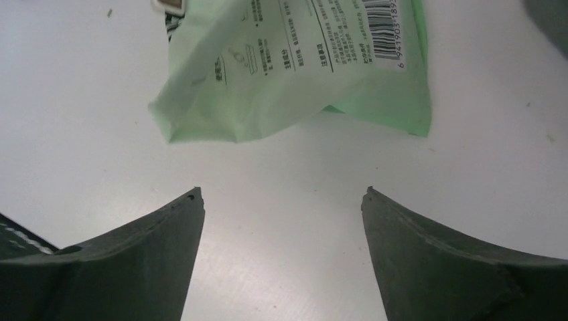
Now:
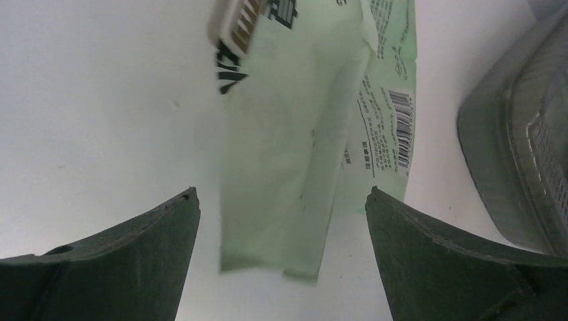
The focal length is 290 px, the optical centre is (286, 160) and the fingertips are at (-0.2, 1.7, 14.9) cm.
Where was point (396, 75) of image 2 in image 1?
out of view
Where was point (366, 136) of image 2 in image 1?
[321, 39]
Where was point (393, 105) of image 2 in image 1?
[362, 4]
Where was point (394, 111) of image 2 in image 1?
[363, 9]
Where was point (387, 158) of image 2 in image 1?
[351, 52]
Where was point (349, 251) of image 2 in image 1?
[377, 161]
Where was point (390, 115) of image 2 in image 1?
[358, 13]
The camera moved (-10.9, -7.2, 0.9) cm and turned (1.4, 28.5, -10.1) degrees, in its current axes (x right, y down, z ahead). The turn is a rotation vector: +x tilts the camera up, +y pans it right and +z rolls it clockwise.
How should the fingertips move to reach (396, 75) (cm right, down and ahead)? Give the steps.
In image 1: out of view, so can't triangulate
Estimated depth ~ 23.2 cm
Right of the camera = (x - centre x) * depth / focal length = (396 - 286) * 23.2 / 290 = 8.8 cm
Down from the camera = (y - centre y) * depth / focal length = (75 - 160) * 23.2 / 290 = -6.8 cm
From the fingertips = (right, down, depth) - fingertips = (8.8, -6.8, 23.2) - (-0.2, 1.7, 14.9) = (9.0, -8.5, 8.3) cm
Between the fingers? no
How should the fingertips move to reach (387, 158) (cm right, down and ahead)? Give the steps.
In image 1: (351, 52)
Lens distortion: small
Corrected for the turn = (351, 52) rotated by (-1.4, -28.5, 10.1) degrees = (222, 60)
Parallax in x = 222 - 387 = -165 px
Pixels from centre = 222 - 286 = -64 px
Depth = (focal length * move right - pixels from centre * move ahead) / parallax = (290 * (-10.9) - (-64) * 0.9) / (-165) = (-3161 - (-57.6)) / (-165) = -3103.4 / (-165) = 18.8 cm
Right of the camera = (x - centre x) * depth / focal length = (387 - 286) * 18.8 / 290 = 6.5 cm
Down from the camera = (y - centre y) * depth / focal length = (158 - 160) * 18.8 / 290 = -0.1 cm
From the fingertips = (right, down, depth) - fingertips = (6.5, -0.1, 18.8) - (-0.2, 1.7, 14.9) = (6.7, -1.8, 3.9) cm
Between the fingers? no
